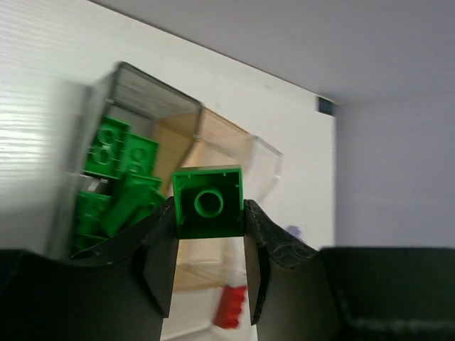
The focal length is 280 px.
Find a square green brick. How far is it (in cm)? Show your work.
Position in the image: (207, 202)
Opposite edges: (207, 166), (210, 237)
Size in pixels = √((210 − 207)² + (237 − 166)²) = 71 px
Physical size ≈ 3.4 cm
Depth = focal length × physical size / size in pixels = 280 × 3.4 / 71 = 13.4 cm
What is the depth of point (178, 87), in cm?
31.0
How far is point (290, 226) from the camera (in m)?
0.52
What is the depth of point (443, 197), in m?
0.61
